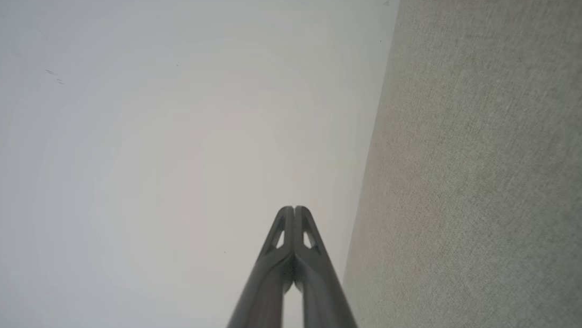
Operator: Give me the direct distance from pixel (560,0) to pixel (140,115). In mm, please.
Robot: roughly 660 mm
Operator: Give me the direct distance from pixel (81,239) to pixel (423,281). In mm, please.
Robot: roughly 785 mm
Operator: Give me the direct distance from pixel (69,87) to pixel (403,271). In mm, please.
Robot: roughly 699 mm
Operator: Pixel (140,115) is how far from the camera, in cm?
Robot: Looks like 59.3 cm.
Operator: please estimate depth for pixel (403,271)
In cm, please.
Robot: Approximately 24.7 cm.
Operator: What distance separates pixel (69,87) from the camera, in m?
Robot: Roughly 0.550 m from the viewpoint.
